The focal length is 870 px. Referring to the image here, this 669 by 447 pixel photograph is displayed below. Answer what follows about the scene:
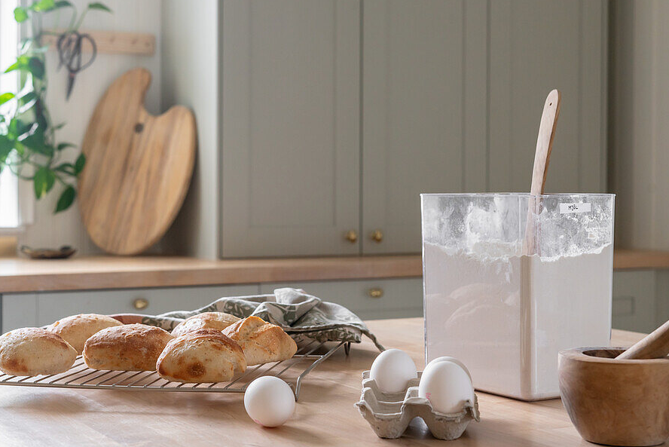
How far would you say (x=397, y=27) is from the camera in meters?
2.64

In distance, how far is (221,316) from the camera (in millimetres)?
926

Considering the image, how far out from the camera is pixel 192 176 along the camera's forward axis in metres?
2.61

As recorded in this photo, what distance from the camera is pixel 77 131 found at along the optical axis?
8.94 feet

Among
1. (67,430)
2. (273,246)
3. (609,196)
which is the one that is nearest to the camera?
(67,430)

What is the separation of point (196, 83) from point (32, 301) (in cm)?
89

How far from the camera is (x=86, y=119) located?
2734 millimetres

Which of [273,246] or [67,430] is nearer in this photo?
[67,430]

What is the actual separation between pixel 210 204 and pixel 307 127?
1.19 feet

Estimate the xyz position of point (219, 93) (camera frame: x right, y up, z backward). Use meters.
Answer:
(-0.32, 0.36, -2.42)

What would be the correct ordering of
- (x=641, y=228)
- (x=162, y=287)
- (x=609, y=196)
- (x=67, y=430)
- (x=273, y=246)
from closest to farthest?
(x=67, y=430) < (x=609, y=196) < (x=162, y=287) < (x=273, y=246) < (x=641, y=228)

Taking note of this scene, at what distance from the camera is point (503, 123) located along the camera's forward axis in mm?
2821

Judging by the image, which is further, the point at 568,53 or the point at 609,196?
the point at 568,53

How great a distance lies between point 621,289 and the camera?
2629 millimetres

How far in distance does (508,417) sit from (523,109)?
2.26 meters

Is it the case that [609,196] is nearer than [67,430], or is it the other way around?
[67,430]

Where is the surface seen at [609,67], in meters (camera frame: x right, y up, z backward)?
(0.97, 0.55, -3.10)

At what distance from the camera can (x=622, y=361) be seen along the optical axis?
60 cm

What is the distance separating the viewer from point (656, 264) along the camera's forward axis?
2702 mm

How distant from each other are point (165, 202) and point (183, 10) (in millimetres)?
601

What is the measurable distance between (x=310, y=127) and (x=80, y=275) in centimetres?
85

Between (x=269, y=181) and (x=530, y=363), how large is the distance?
1.79 metres

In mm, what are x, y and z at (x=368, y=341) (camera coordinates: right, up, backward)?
(44, -150, -1113)
